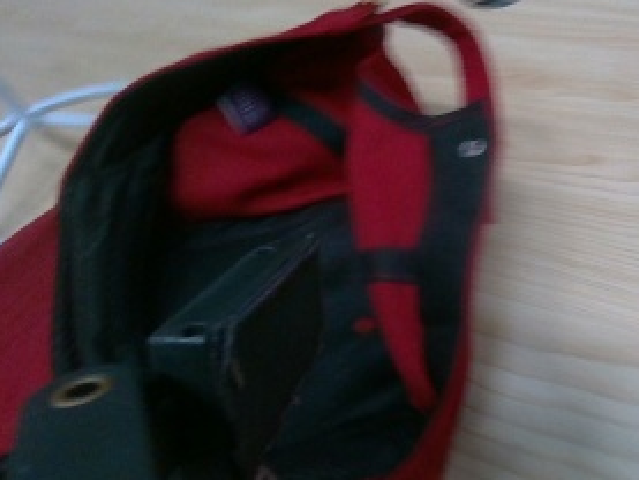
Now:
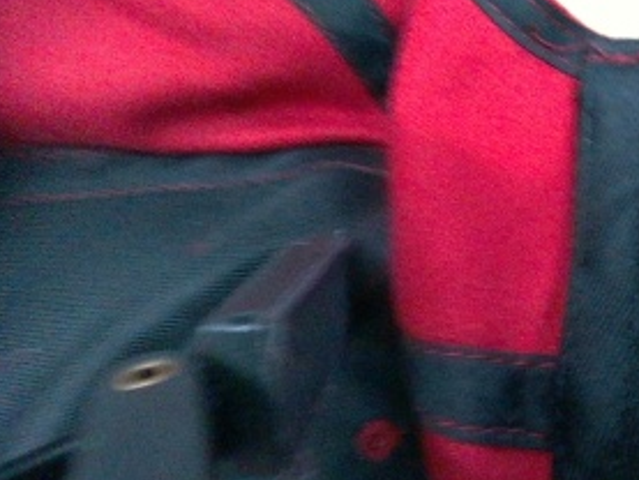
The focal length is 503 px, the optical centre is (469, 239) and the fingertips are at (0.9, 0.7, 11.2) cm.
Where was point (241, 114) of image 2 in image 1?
[288, 190]
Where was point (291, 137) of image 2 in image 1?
[312, 198]
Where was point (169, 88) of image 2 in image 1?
[253, 182]
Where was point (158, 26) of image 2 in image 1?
[244, 155]
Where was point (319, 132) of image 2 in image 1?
[325, 193]
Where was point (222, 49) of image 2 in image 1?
[274, 160]
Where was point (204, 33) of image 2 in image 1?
[265, 154]
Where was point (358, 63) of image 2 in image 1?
[335, 152]
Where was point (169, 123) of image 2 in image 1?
[254, 199]
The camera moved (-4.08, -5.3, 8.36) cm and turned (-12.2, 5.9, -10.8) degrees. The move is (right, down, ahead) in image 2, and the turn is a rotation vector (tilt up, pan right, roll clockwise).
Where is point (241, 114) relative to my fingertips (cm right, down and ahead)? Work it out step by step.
Same point in image 1: (288, 190)
Lens distortion: small
With the camera's turn undone = (288, 190) rotated by (12.2, -5.9, 10.8) degrees = (240, 31)
Shift in y = 31 - 114 = -83 px
Pixels from centre = 31 - 239 = -208 px
Depth = (focal length * move down - pixels from centre * move ahead) / shift = (503 * (-5.3) - (-208) * 8.36) / (-83) = (-2665.9 - (-1738.88)) / (-83) = -927.02 / (-83) = 11.2 cm
Right of the camera = (x - centre x) * depth / focal length = (241 - 469) * 11.2 / 503 = -5.1 cm
Down from the camera = (y - centre y) * depth / focal length = (114 - 239) * 11.2 / 503 = -2.8 cm
Offset = (right, down, depth) - fingertips = (-5.1, -2.8, 11.2) - (0.9, 0.7, 11.2) = (-6.0, -3.5, 0.0) cm
If I closed now, would that point be between the fingertips? no
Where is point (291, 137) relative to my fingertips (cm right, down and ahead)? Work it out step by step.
Same point in image 1: (312, 198)
Lens distortion: small
With the camera's turn undone = (312, 198) rotated by (12.2, -5.9, 10.8) degrees = (266, 46)
Shift in y = 46 - 137 = -91 px
Pixels from centre = 46 - 239 = -193 px
Depth = (focal length * move down - pixels from centre * move ahead) / shift = (503 * (-5.3) - (-193) * 8.36) / (-91) = (-2665.9 - (-1613.48)) / (-91) = -1052.42 / (-91) = 11.6 cm
Right of the camera = (x - centre x) * depth / focal length = (291 - 469) * 11.6 / 503 = -4.1 cm
Down from the camera = (y - centre y) * depth / focal length = (137 - 239) * 11.6 / 503 = -2.4 cm
Offset = (right, down, depth) - fingertips = (-4.1, -2.4, 11.6) - (0.9, 0.7, 11.2) = (-5.0, -3.1, 0.4) cm
If I closed now, would that point be between the fingertips? no
